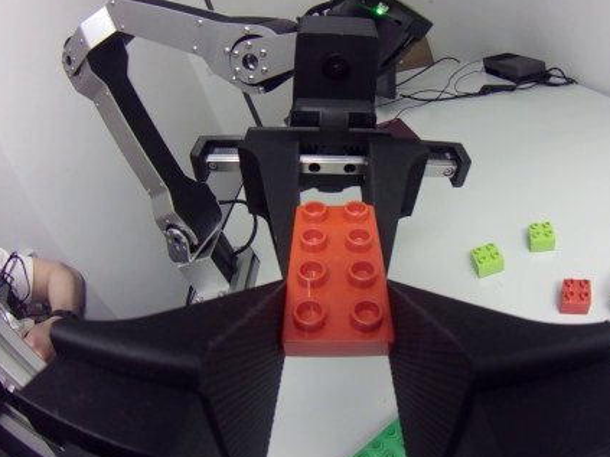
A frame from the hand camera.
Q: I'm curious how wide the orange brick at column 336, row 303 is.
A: Approximately 3.1cm
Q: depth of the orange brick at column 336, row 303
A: Approximately 9.4cm
